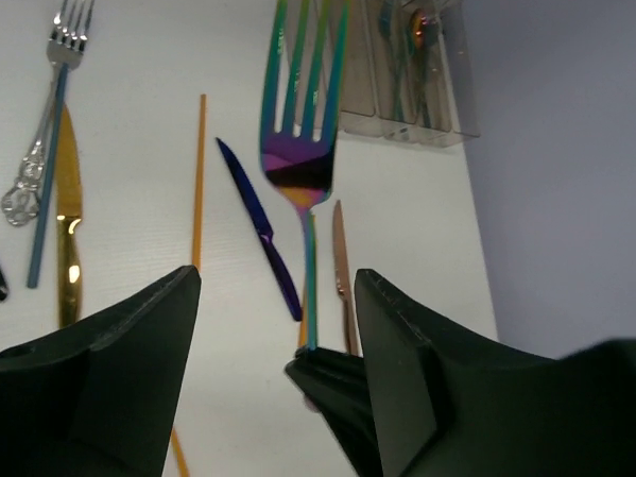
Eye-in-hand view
**Seen from the camera, is the motion right or left when the hand shifts sideways from where the slim blue chopstick at pixel column 39, row 233 is to where the glossy black knife at pixel column 259, row 219 is?**
right

**Switching this landscape shot to portrait by rotating it 90 degrees to the right, is the thin orange chopstick at pixel column 198, row 184 below or above the gold knife at pixel column 68, row 184?**
below

**Which side of the image centre is crowded by the thin orange chopstick at pixel column 198, row 184, left or right?**
left

**In the camera's view, which way would the gold knife at pixel column 68, row 184 need to slide to line up with the glossy black knife at pixel column 259, row 219: left or right?**
right

